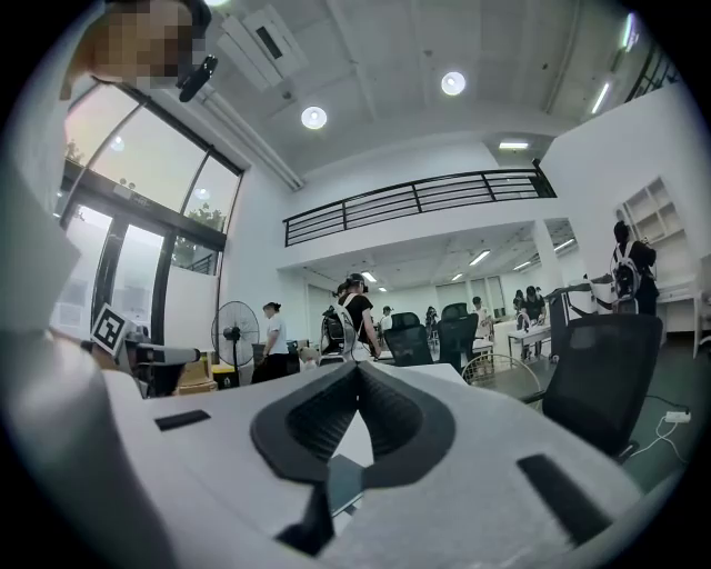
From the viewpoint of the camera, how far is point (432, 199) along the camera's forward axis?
3.043 m

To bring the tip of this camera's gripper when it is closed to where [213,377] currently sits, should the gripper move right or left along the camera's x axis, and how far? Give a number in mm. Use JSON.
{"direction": "left", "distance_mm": 1962}

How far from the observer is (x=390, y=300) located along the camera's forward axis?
6418 millimetres

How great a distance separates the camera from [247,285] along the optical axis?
2890 millimetres

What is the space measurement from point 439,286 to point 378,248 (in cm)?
408.4

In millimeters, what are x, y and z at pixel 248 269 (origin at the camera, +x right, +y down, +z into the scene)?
(-2151, -190, 2965)

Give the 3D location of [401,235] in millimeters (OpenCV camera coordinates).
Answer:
(801, -796, 2906)

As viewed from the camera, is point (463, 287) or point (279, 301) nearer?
point (279, 301)

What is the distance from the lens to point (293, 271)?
4.270 metres

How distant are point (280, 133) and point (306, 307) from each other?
4.799m

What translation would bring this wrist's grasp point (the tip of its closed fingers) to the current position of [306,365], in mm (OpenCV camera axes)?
(-1016, 1670, 2952)

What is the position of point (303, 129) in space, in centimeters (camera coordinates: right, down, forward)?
(-138.7, -389.9, 338.2)

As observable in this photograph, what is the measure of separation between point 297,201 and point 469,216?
4171 millimetres

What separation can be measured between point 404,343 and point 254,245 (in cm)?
338.0

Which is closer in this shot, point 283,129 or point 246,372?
point 246,372

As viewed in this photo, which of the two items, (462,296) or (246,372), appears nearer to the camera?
(246,372)

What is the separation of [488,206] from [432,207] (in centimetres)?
106.9

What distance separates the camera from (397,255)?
4.223m

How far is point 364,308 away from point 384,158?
3954 mm

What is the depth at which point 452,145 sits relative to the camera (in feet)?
10.349

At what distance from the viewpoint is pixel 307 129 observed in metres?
3.397

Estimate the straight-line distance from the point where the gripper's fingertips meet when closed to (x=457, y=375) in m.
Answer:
1.059

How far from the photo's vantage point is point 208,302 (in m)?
2.405

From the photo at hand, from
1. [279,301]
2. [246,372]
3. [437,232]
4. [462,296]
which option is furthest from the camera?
[462,296]

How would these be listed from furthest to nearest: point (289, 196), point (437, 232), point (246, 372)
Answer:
point (289, 196), point (437, 232), point (246, 372)

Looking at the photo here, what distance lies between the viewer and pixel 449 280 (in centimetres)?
590.1

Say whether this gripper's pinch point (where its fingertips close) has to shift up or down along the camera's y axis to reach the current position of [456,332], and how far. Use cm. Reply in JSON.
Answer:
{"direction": "down", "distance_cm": 50.1}
